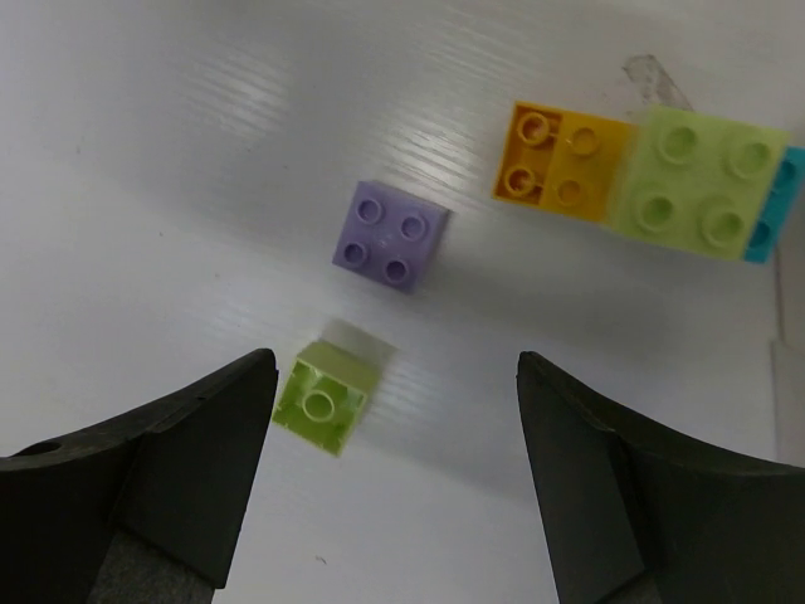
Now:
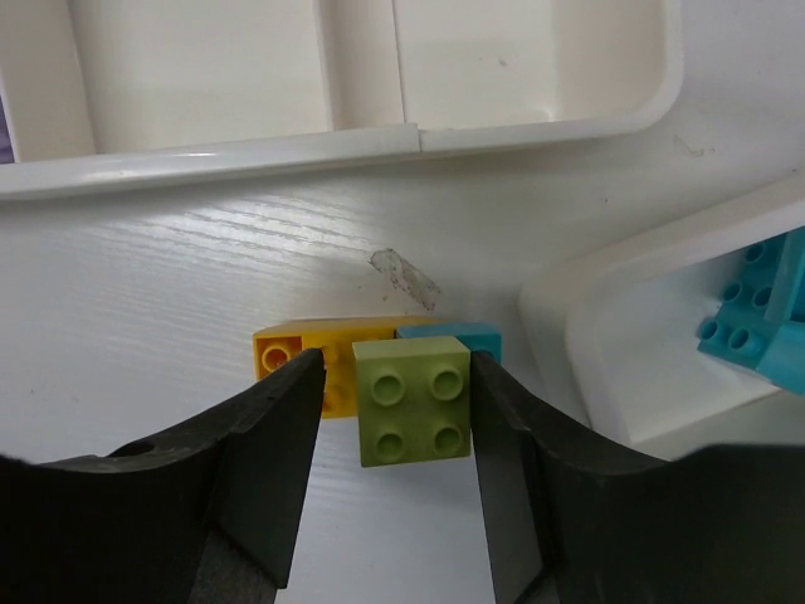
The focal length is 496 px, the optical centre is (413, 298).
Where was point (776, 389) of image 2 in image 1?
out of view
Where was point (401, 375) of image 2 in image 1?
[700, 133]
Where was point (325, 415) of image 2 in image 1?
[555, 209]
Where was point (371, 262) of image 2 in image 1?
[625, 68]
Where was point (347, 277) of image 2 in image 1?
[594, 81]
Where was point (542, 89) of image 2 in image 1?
out of view
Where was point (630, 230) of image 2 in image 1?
out of view
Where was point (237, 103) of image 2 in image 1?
out of view
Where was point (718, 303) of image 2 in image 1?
out of view
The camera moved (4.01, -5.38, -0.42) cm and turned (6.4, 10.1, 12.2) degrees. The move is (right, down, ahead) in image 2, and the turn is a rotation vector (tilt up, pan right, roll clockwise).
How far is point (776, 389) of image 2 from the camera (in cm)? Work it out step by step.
In image 1: out of view, so can't triangulate
Estimated depth ≈ 19.1 cm
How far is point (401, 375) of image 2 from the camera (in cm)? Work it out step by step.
In image 1: (700, 133)
Lens distortion: small
With the camera's turn undone = (700, 133) rotated by (-6.4, -10.1, -12.2) degrees = (556, 160)
Disparity in y = 160 − 375 = -215 px
Pixels from centre = 160 − 298 = -138 px
Depth = (focal length × move down − pixels from centre × move ahead) ÷ disparity = (496 × (-5.38) − (-138) × (-0.42)) ÷ (-215) = (-2668.48 − 57.96) ÷ (-215) = -2726.44 ÷ (-215) = 12.7 cm
